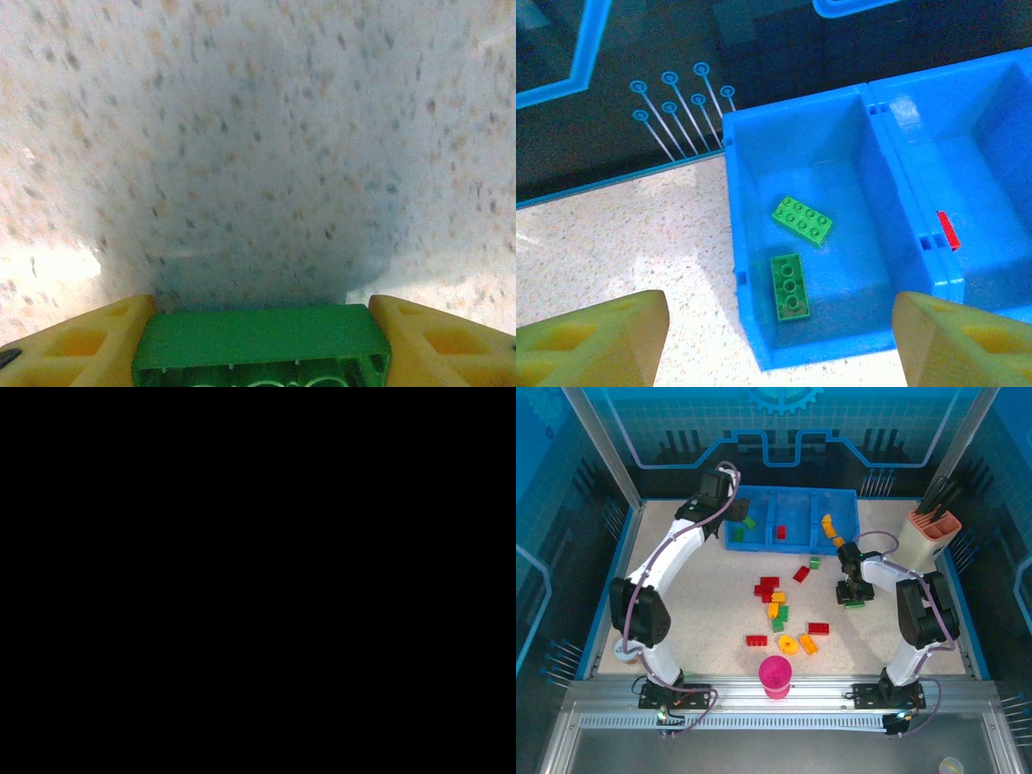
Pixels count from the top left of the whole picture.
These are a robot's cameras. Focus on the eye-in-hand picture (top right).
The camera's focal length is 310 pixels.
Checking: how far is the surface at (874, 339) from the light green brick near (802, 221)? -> about 14.0 centimeters
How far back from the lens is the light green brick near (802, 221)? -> about 35.4 centimeters
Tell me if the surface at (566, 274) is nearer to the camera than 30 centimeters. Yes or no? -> no
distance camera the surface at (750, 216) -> about 31.2 centimeters
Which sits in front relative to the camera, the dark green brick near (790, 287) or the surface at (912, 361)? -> the surface at (912, 361)
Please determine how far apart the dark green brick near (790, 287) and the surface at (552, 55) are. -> about 33.0 centimeters
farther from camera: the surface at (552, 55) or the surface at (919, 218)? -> the surface at (552, 55)
